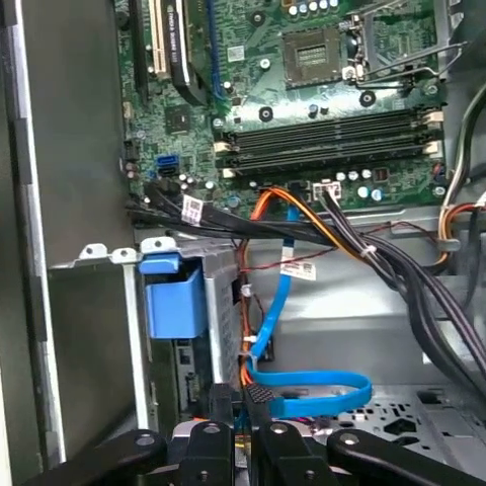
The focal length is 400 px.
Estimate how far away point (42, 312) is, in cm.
19.4
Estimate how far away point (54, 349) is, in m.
0.20
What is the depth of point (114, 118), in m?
0.33
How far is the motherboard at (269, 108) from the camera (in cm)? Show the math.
Physical size ≈ 24.3 cm
Opposite edges: (124, 108), (440, 108)
Apparent size = 440 − 124 = 316 px
Depth = focal length × physical size ÷ apparent size = 400 × 24.3 ÷ 316 = 30.8 cm
